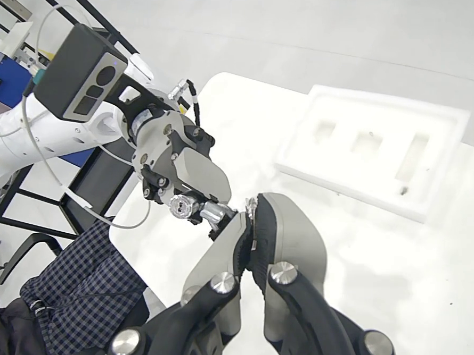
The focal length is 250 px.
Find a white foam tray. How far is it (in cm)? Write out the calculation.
Pixel: (375, 149)
Edges: (303, 116), (447, 167)
Apparent size = √((447 − 303)² + (167 − 116)²) = 153 px
Physical size ≈ 29.5 cm
Depth = focal length × physical size / apparent size = 250 × 29.5 / 153 = 48.2 cm
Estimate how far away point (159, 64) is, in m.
2.15
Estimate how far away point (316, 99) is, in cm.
54.9
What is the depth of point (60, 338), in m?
0.70
